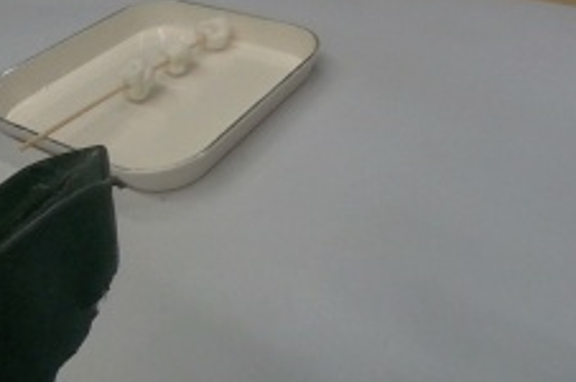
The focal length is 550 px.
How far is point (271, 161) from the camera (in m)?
0.267
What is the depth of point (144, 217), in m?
0.241
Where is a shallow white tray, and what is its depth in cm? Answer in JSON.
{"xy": [169, 133], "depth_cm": 28.4}
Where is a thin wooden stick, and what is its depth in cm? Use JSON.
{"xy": [42, 136], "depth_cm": 26.8}
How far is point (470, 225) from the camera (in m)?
0.229
